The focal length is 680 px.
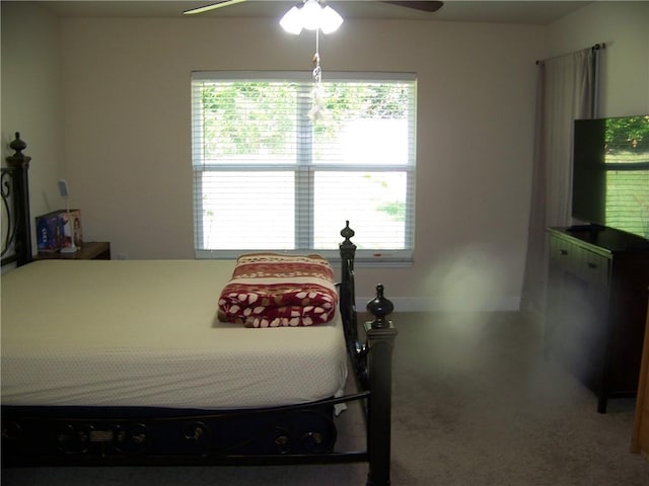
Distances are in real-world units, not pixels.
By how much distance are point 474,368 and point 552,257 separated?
850 mm

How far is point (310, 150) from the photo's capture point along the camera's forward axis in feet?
17.6

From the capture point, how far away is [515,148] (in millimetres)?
5434

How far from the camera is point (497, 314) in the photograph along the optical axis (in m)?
5.48

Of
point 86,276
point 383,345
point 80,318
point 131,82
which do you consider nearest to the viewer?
point 383,345

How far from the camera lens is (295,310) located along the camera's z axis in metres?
2.69

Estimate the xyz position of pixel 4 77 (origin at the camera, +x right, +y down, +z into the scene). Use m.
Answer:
(-1.96, -1.01, 4.15)

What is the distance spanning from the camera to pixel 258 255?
3678 mm

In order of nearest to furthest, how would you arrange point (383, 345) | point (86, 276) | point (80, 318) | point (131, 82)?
point (383, 345)
point (80, 318)
point (86, 276)
point (131, 82)

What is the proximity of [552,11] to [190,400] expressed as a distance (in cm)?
384

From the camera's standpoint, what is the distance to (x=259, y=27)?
517 centimetres

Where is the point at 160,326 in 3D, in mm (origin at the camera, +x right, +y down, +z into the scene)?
(-658, 336, 2725)

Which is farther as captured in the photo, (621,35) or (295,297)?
(621,35)

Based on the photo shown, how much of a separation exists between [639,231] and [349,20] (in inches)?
108

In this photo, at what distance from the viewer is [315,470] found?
2.92m

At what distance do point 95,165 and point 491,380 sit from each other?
337 cm

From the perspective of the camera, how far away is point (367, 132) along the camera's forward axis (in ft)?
17.6

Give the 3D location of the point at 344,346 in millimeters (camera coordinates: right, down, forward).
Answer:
(75, 396, 2582)

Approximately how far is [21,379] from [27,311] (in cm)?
62

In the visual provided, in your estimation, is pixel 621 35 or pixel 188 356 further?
pixel 621 35

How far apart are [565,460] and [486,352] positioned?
150 centimetres

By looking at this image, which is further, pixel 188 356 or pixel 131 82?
pixel 131 82

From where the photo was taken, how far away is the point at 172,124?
17.3 feet
